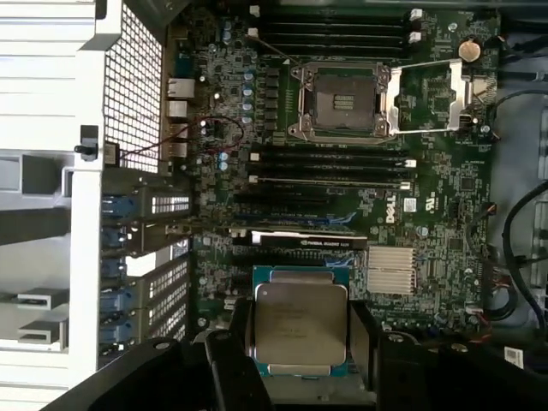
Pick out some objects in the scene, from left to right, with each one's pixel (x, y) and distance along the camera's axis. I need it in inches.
- metal CPU socket: [340, 102]; 12.7 in
- green computer motherboard: [368, 122]; 12.6 in
- silver heatsink: [390, 270]; 12.7 in
- black cable: [505, 312]; 12.7 in
- black cable: [512, 57]; 13.0 in

